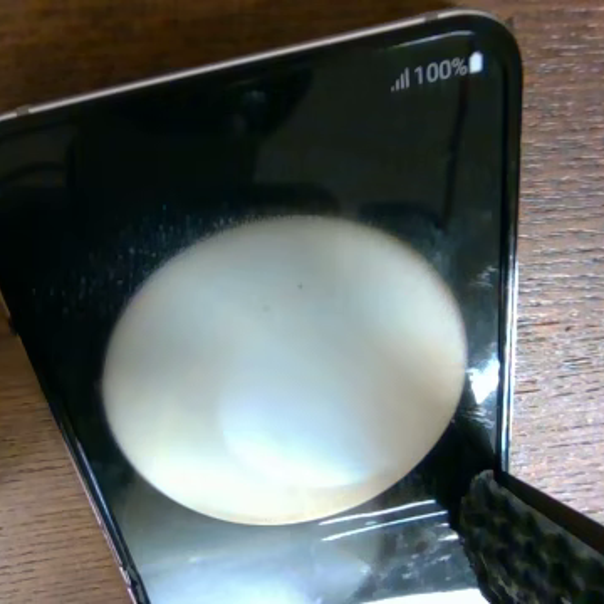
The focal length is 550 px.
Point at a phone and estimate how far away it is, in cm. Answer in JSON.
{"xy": [354, 126], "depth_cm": 7.0}
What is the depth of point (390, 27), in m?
0.07
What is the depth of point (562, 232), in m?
0.09
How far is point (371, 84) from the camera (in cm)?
6.8
